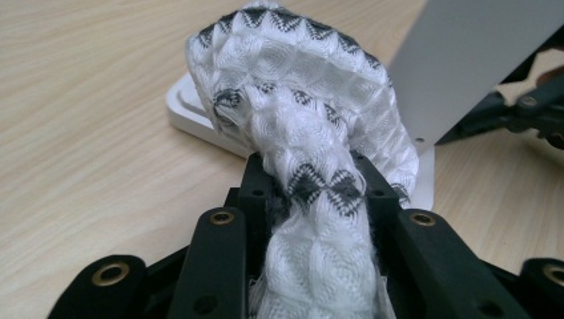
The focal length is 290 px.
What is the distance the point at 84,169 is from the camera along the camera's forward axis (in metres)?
0.156

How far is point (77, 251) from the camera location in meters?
0.133

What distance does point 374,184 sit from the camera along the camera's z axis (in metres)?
0.080

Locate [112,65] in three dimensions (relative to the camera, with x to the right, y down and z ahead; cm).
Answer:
(-11.9, -6.6, 20.1)

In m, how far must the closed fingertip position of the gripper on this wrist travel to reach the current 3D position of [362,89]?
0.042

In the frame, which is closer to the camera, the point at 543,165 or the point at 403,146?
the point at 403,146

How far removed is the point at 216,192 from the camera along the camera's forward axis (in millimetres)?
163

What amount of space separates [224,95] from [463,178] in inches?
7.65

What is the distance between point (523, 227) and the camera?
192 millimetres

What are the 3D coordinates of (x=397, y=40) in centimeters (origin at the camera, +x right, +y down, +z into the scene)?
(11.8, -12.3, 29.6)

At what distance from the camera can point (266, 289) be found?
64 mm

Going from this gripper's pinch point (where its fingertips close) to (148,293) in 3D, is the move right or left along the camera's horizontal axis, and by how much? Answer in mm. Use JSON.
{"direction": "left", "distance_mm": 38}

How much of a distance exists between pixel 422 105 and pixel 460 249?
78 millimetres

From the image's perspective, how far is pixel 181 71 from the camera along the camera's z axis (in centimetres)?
21.1

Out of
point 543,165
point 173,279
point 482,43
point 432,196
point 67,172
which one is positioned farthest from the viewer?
point 543,165

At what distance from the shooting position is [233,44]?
0.083m

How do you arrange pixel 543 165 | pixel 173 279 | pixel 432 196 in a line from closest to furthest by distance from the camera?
pixel 173 279 < pixel 432 196 < pixel 543 165

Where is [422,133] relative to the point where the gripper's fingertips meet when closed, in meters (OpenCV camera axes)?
(0.055, -0.020, 0.019)

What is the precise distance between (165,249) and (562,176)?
0.967 feet

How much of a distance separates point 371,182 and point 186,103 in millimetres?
125

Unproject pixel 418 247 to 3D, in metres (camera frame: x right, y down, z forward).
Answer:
(0.029, 0.019, 0.060)

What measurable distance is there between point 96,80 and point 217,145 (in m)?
0.097

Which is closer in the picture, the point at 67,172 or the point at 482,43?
the point at 482,43

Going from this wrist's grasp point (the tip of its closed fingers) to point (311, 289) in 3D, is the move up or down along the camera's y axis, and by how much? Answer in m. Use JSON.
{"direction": "down", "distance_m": 0.020}

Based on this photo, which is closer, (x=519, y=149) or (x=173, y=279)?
(x=173, y=279)

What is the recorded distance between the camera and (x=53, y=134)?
16.3 centimetres

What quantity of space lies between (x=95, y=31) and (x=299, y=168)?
231 millimetres
